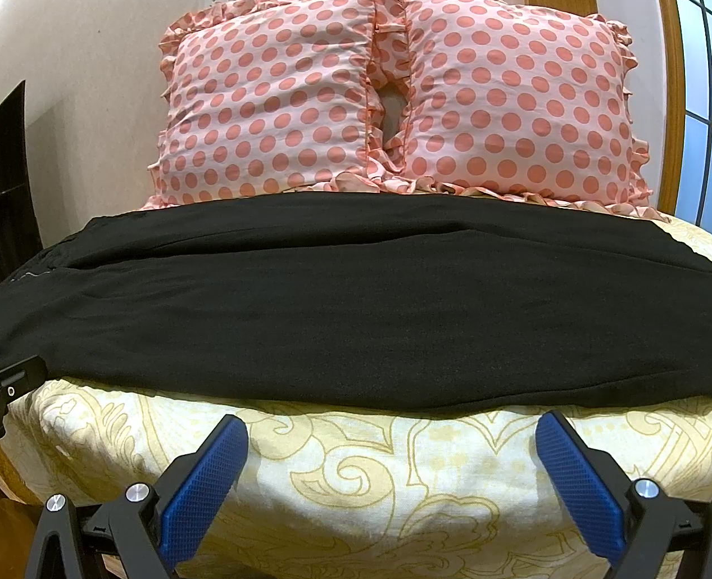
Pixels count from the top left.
(1) depth of pixel <603, 127>
Give it in inches. Answer in a sentence.
Solution: Measured from the camera, pixel <603, 127> is 15.1 inches away.
(2) Hey, which is nearer the camera, pixel <474, 211> or pixel <381, 312>? Answer in a sentence.
Solution: Comparing pixel <474, 211> with pixel <381, 312>, the nearer to the camera is pixel <381, 312>.
(3) quick check: pixel <389, 297> or pixel <679, 365> closer to cam? Answer in a sentence.
Solution: Between pixel <389, 297> and pixel <679, 365>, the one that comes first in depth is pixel <679, 365>.
(4) Pixel <145, 321> — depth (inches)? Answer in a sentence.
Solution: Along the camera's viewing axis, pixel <145, 321> is 7.4 inches out.
(5) how far pixel <389, 297> from pixel <381, 312>
Give it in inches. Tell me briefly.
Solution: Straight-line distance, pixel <389, 297> to pixel <381, 312>: 0.7 inches.
(6) distance camera pixel <398, 365>
Give it in inches. Answer in a sentence.
Solution: In camera coordinates, pixel <398, 365> has a depth of 5.3 inches.
(7) Give an estimate of the distance between pixel <145, 321> and pixel <603, 127>. Give it in inches. Answer in a sentence.
Solution: Pixel <603, 127> lies at a distance from pixel <145, 321> of about 23.6 inches.
